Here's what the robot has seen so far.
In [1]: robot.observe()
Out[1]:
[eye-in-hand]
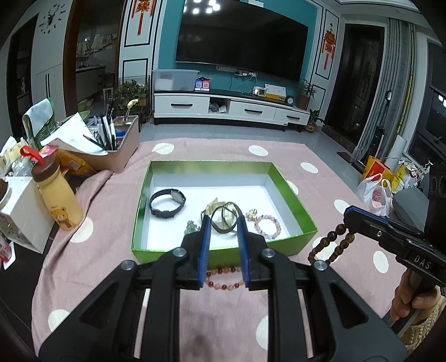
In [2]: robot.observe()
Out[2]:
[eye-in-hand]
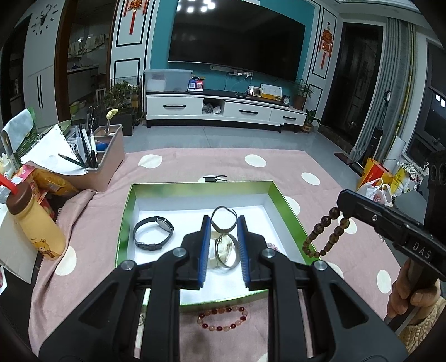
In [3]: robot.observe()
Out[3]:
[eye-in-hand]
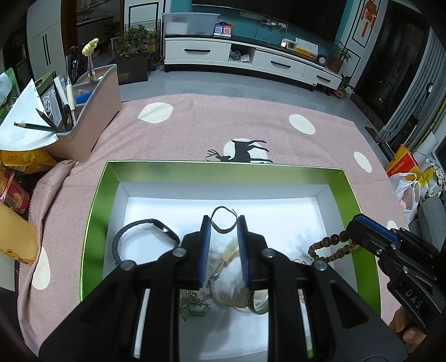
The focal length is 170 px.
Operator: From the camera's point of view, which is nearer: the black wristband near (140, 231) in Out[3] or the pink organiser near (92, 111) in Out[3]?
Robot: The black wristband.
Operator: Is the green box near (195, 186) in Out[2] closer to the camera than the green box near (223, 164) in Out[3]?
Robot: No.
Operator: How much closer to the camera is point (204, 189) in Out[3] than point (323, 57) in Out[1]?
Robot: 162.1 cm.
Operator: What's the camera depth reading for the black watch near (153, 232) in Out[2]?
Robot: 28.2 cm.
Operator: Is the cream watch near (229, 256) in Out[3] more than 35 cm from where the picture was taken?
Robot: No.
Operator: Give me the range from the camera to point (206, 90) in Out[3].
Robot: 125.1 cm.
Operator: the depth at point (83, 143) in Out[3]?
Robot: 20.1 cm.
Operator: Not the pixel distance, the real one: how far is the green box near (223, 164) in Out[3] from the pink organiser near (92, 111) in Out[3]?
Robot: 23.8 cm.
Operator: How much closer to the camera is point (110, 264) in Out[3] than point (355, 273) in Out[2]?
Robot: 11.7 cm.
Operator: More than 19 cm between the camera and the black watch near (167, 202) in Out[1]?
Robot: Yes.
